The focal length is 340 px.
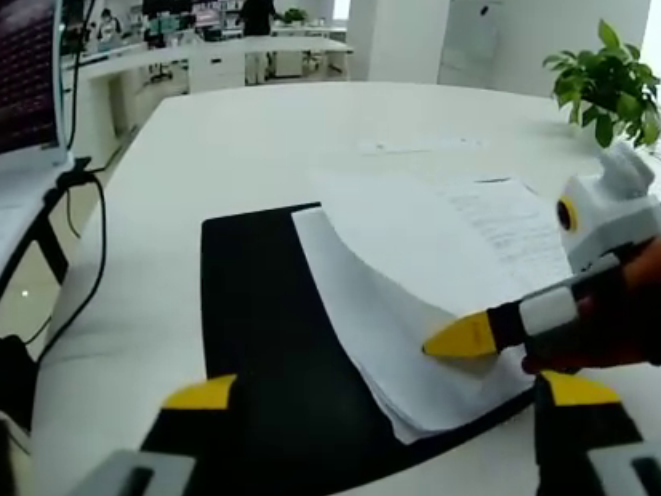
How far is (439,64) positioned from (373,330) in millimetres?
3237

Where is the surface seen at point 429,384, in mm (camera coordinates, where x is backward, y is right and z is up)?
(-228, 70, -103)

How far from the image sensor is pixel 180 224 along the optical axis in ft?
1.277

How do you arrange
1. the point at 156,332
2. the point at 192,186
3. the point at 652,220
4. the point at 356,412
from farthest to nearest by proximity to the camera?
1. the point at 192,186
2. the point at 156,332
3. the point at 356,412
4. the point at 652,220

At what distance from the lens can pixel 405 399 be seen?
8.68 inches

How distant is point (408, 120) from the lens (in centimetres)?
72.2

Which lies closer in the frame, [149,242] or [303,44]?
[149,242]

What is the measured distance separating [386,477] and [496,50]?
3502mm

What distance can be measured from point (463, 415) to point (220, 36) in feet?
16.107

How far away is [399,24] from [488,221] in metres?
2.765

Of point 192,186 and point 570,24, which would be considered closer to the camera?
point 192,186

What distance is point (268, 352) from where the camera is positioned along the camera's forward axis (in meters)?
0.258

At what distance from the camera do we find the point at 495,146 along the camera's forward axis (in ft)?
2.080

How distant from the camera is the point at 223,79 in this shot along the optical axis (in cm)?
202.0

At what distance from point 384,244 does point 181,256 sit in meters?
0.224

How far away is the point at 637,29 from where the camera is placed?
1230mm

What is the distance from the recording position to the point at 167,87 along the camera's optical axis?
13.804 feet

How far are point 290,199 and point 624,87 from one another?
36.03 inches

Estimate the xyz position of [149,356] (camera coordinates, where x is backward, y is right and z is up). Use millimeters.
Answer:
(-247, -157, -91)

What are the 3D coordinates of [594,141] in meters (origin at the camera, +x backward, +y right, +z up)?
(-0.768, 0.806, 0.327)

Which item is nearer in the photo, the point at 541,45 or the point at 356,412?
the point at 356,412

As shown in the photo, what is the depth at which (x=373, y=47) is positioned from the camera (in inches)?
97.29

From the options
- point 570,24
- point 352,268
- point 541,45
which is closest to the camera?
point 352,268
